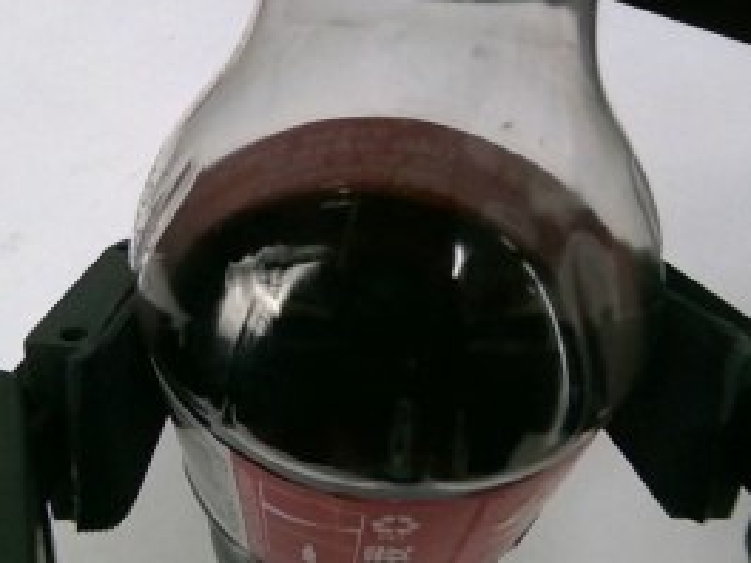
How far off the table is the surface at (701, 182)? ~0 millimeters.
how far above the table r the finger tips ~109 millimeters.
